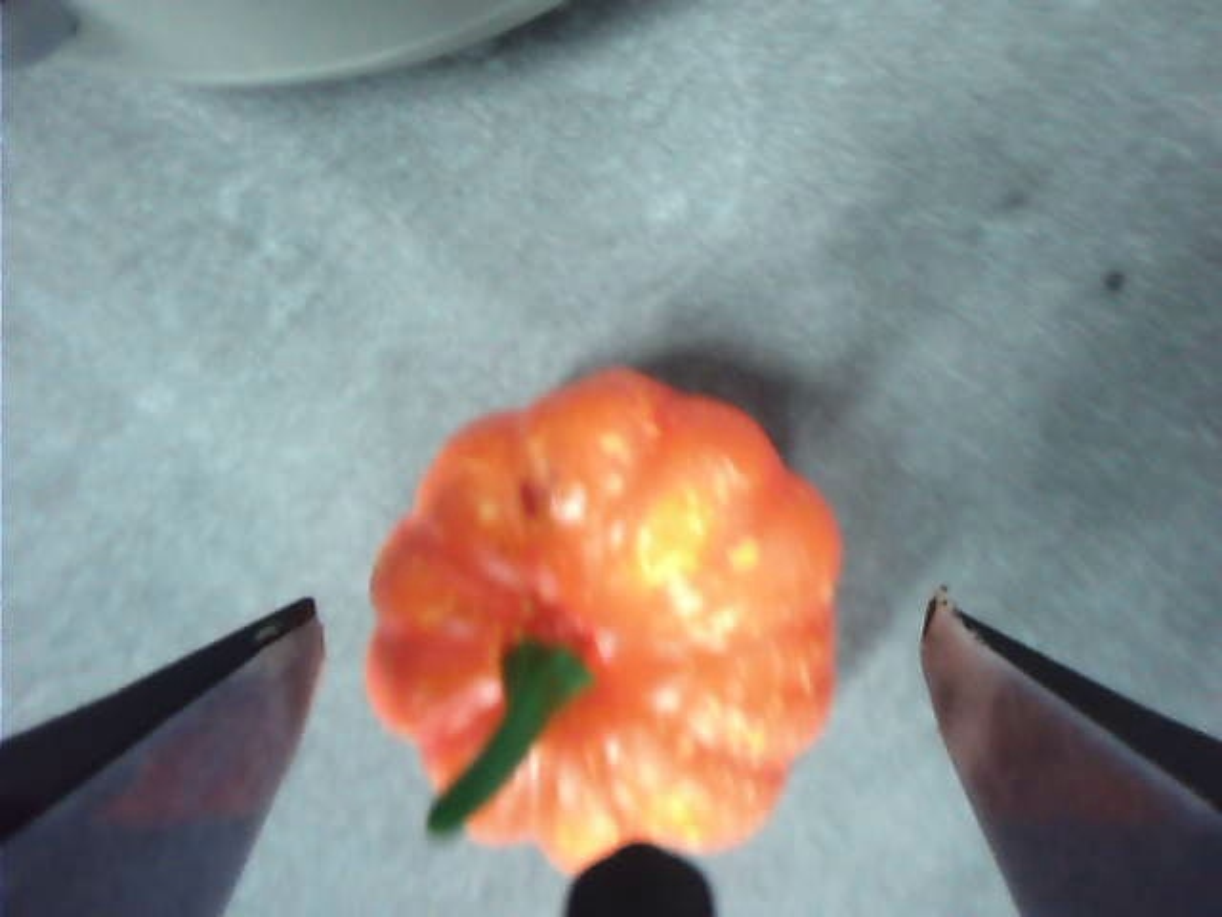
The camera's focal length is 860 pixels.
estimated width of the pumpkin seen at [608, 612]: 74 millimetres
